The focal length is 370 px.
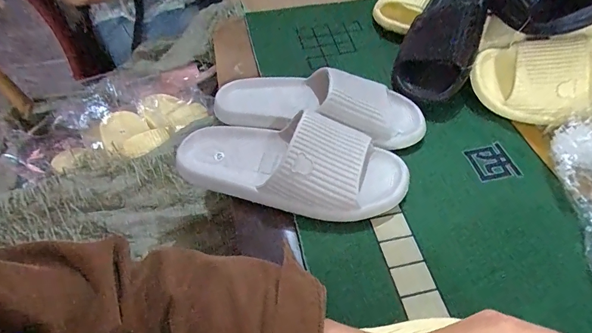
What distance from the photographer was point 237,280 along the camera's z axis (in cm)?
30.7

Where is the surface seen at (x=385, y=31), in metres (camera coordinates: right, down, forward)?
(0.164, -0.246, 0.682)

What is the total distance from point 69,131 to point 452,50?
0.787 m

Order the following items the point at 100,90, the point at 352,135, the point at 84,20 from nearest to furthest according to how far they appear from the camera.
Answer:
the point at 352,135 < the point at 100,90 < the point at 84,20

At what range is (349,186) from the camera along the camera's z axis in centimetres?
41.4

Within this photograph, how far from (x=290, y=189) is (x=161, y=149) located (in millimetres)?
285

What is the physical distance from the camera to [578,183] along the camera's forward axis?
1.414ft

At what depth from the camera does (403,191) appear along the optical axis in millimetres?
434

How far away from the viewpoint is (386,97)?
20.44 inches

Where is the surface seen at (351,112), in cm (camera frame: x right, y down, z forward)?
(7.0, -6.9, 47.5)

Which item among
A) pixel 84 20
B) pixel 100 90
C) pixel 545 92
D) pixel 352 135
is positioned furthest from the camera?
pixel 84 20

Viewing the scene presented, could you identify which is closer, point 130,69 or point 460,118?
point 460,118

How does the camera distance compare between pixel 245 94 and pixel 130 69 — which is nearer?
pixel 245 94

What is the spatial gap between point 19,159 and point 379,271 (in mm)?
726

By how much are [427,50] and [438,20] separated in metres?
0.063

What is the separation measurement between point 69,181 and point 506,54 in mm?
644

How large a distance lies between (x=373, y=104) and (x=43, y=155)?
2.174 feet

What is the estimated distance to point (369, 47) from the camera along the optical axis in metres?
0.685

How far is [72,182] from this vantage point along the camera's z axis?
0.527 m

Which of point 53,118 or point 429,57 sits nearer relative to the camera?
point 429,57

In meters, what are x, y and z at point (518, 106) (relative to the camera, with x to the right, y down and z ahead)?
(0.304, -0.083, 0.511)

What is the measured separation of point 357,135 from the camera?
17.32 inches

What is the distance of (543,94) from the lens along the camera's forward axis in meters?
0.490
